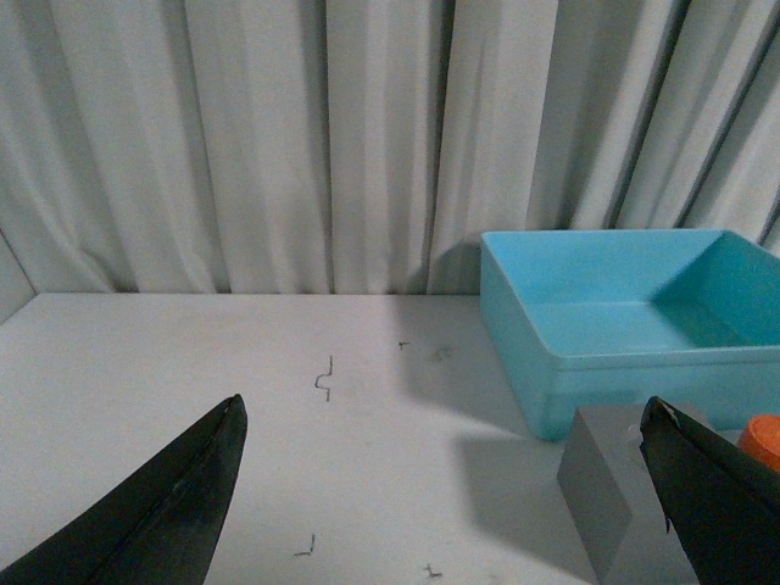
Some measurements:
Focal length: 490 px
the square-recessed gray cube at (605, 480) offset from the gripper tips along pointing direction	13.3 centimeters
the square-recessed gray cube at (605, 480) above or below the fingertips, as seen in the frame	Below
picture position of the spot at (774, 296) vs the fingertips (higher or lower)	Higher
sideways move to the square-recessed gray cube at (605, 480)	Right 13.0 centimeters
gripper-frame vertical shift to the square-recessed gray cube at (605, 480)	Down 18.7 centimeters
